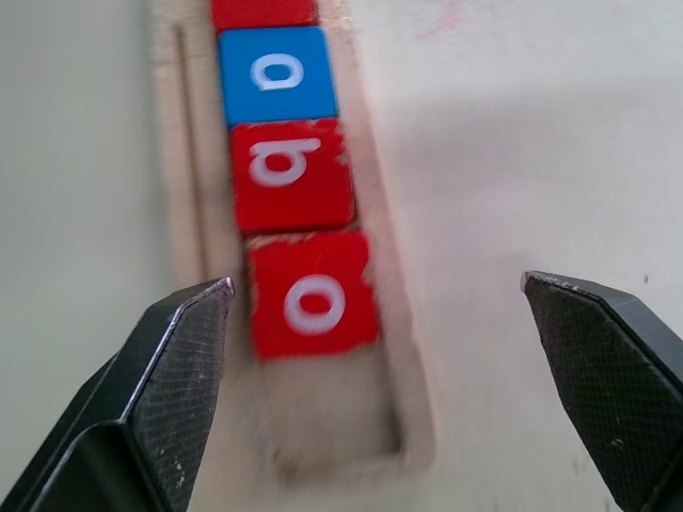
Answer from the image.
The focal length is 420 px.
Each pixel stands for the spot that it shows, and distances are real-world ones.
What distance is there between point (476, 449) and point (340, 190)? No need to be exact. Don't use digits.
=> Three inches
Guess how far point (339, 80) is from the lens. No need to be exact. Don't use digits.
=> Five inches
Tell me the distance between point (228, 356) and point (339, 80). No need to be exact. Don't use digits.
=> Three inches
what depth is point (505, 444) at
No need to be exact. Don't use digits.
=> Four inches
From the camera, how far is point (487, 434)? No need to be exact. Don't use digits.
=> Four inches
